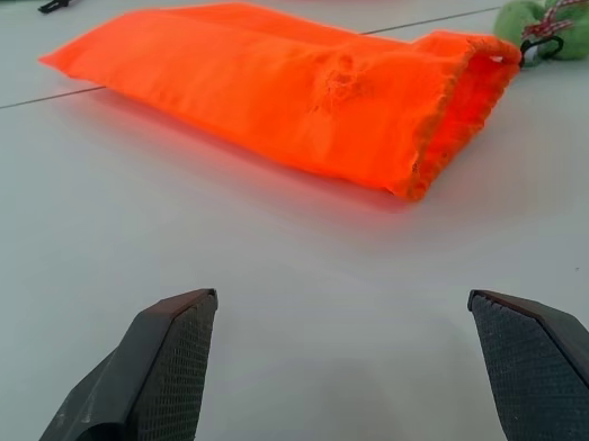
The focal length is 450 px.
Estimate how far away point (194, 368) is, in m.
0.085
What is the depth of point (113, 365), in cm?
6.7
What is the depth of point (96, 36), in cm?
23.4
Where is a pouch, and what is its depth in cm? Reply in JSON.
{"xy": [304, 89], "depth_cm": 18.4}
